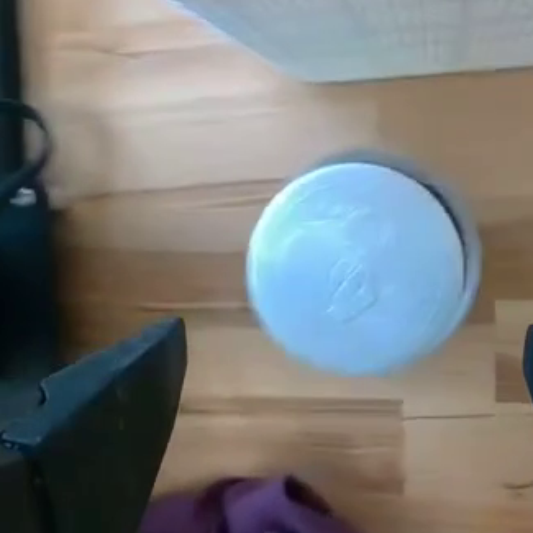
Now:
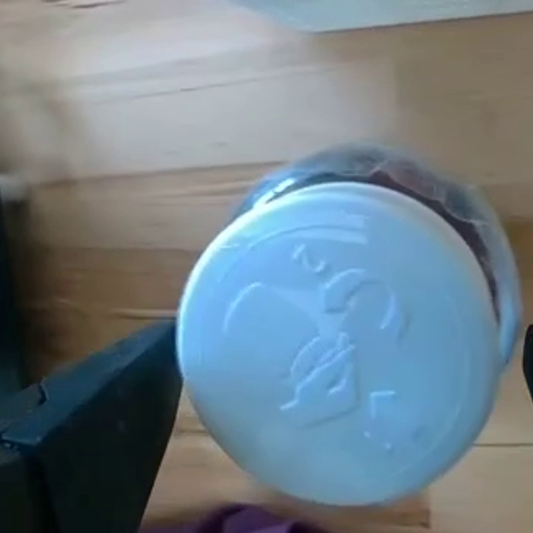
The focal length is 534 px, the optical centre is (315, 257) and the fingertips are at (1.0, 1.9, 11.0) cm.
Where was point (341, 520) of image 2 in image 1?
[329, 489]
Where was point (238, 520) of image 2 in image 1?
[238, 489]
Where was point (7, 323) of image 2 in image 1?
[46, 314]
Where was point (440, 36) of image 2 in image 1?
[412, 89]
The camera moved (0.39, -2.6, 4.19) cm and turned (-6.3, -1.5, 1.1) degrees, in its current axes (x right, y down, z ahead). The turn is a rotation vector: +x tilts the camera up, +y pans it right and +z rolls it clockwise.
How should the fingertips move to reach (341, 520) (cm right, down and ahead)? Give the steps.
In image 1: (329, 489)
Lens distortion: small
With the camera's turn undone = (329, 489) rotated by (6.3, 1.5, -1.1) degrees = (346, 422)
Parallax in y = 422 - 520 = -98 px
Pixels from centre = 422 - 257 = 165 px
Depth = (focal length × move down - pixels from centre × move ahead) / parallax = (534 × (-2.6) - 165 × 4.19) / (-98) = (-1388.4 - 691.35) / (-98) = -2079.75 / (-98) = 21.2 cm
Right of the camera = (x - centre x) × depth / focal length = (341 - 315) × 21.2 / 534 = 1.0 cm
Down from the camera = (y - centre y) × depth / focal length = (520 - 257) × 21.2 / 534 = 10.4 cm
Offset = (right, down, depth) - fingertips = (1.0, 10.4, 21.2) - (1.0, 1.9, 11.0) = (0.0, 8.5, 10.2) cm
Would the fingertips close on that exact spot? no
